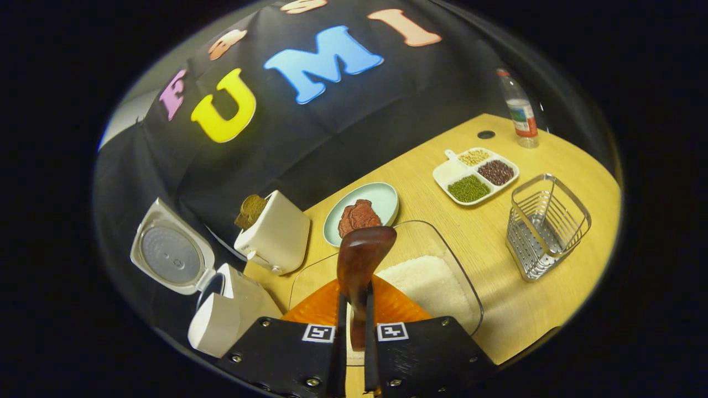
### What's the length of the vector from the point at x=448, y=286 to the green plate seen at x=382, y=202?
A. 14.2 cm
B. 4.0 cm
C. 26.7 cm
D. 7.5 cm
C

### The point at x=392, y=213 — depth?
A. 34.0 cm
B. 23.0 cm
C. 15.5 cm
A

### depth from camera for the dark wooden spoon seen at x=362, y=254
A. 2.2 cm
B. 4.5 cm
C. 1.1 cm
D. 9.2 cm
D

